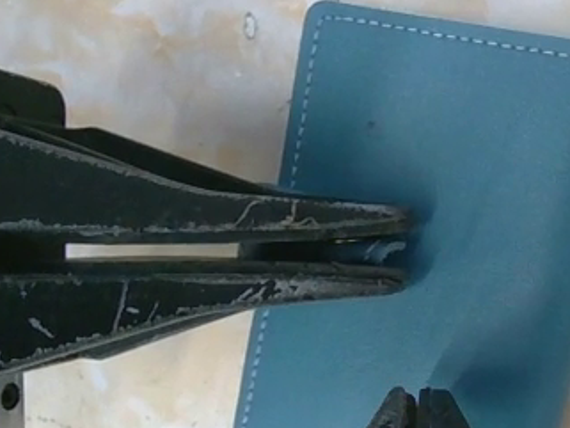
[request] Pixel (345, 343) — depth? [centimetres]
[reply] Depth: 17.3 centimetres.
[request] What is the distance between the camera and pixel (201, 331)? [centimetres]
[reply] Looks like 21.0 centimetres.
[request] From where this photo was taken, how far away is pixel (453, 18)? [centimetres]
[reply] Roughly 16.7 centimetres from the viewpoint.
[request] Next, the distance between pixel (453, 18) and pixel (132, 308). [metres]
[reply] Roughly 0.091 metres in a straight line.
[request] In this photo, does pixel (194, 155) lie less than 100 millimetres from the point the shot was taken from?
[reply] no
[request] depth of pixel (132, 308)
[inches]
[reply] Around 5.2 inches.
